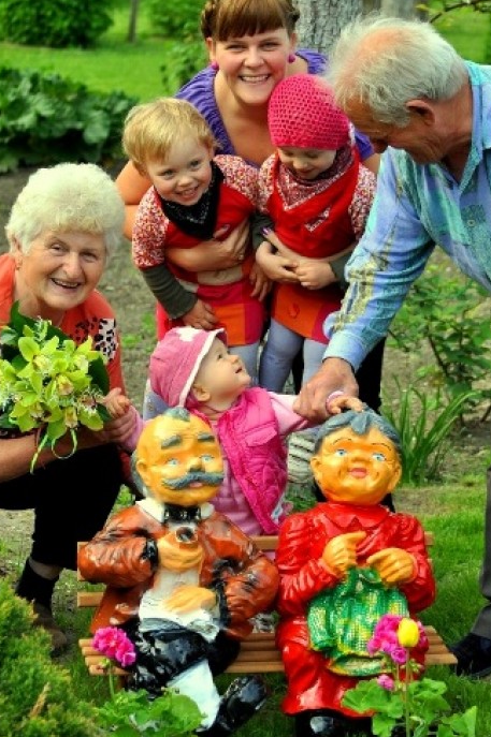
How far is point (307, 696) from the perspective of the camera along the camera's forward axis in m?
4.08

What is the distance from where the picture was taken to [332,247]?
189 inches

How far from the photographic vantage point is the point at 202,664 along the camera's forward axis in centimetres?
400

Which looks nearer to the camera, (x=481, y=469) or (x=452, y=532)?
(x=452, y=532)

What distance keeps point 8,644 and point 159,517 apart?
692mm

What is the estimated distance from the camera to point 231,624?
4.04m

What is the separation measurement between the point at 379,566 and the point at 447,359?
11.6 feet

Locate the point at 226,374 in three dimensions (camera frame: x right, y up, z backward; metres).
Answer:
(-0.06, -0.02, -4.42)

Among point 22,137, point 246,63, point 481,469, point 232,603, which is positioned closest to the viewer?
point 232,603

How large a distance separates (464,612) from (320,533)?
47.6 inches

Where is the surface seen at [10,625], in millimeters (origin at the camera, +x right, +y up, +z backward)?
(-542, -594, -3515)

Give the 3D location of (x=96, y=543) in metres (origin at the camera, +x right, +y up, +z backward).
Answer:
(-0.40, -0.46, -4.03)

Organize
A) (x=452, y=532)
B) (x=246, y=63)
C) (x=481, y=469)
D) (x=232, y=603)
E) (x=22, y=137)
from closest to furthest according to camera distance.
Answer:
(x=232, y=603), (x=246, y=63), (x=452, y=532), (x=481, y=469), (x=22, y=137)

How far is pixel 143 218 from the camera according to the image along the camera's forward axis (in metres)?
4.81

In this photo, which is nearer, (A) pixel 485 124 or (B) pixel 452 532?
(A) pixel 485 124

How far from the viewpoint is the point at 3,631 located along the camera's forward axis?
11.4 feet

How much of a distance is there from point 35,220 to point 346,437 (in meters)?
1.08

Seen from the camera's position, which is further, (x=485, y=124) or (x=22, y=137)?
(x=22, y=137)

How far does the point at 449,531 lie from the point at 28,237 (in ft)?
7.81

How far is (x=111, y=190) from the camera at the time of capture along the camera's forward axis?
4.40 m

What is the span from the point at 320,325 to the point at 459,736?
5.11ft

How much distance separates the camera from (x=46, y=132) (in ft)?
38.4

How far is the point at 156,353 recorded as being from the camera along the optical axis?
14.8 feet
